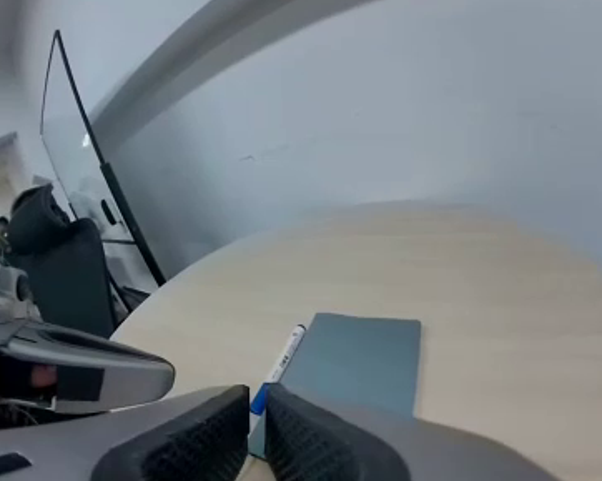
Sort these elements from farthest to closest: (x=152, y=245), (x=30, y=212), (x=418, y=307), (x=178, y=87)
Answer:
1. (x=152, y=245)
2. (x=178, y=87)
3. (x=30, y=212)
4. (x=418, y=307)

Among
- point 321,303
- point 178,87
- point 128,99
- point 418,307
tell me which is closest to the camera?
point 418,307

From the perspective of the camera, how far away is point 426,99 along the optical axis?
2.089ft

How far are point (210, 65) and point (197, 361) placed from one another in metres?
1.038

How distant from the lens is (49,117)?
949 millimetres

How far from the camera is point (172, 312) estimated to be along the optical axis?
1.622 ft

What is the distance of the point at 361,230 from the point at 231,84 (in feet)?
2.380

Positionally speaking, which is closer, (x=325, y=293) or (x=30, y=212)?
(x=325, y=293)

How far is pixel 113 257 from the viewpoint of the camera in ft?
7.073

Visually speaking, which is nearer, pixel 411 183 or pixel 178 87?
pixel 411 183

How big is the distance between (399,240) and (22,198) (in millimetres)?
1516

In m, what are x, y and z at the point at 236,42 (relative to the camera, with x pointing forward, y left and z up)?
(0.761, 0.199, 0.718)

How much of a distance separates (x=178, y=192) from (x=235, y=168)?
0.463 m

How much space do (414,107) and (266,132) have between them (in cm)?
50.5

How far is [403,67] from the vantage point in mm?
620

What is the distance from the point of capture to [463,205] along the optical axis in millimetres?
646

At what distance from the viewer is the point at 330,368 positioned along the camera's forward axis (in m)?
0.283

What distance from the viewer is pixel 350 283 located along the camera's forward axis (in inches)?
17.84

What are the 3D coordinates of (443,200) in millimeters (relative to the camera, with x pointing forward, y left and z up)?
(737, -433, 123)

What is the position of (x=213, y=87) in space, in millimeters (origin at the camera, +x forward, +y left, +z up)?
(888, 327, 623)

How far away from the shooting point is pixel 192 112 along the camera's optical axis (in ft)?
3.247

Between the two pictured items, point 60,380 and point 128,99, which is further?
point 128,99

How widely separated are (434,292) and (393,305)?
7.2 cm
